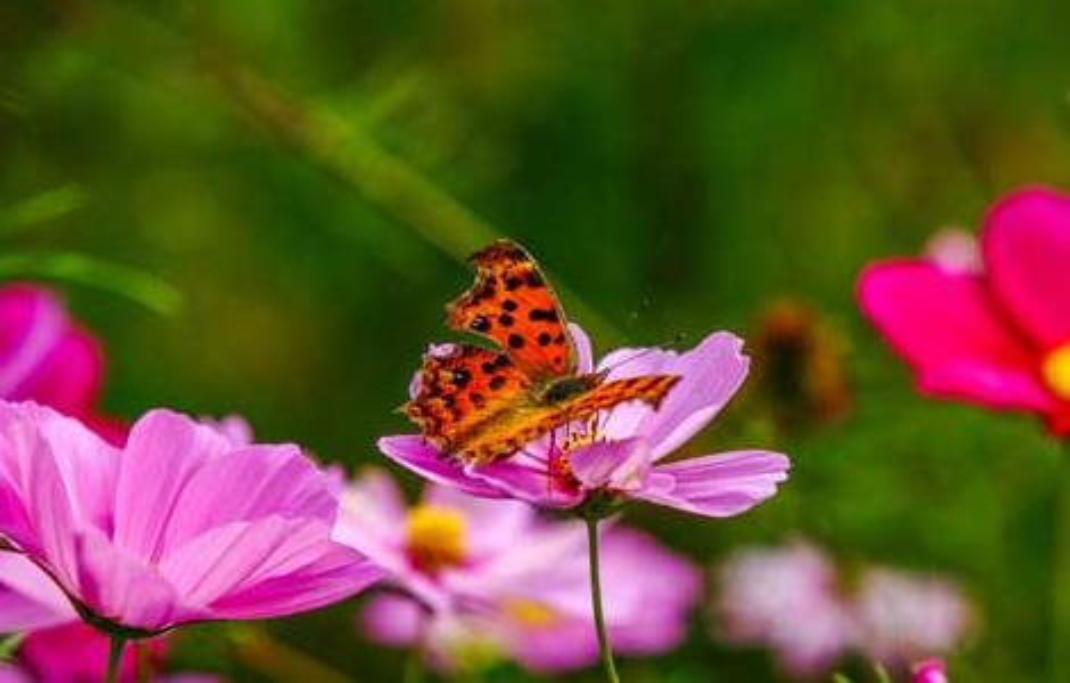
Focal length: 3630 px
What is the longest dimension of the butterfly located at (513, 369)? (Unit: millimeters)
47 mm
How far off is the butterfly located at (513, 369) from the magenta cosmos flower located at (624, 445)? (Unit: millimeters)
45 mm
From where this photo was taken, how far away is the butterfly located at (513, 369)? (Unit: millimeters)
626 mm
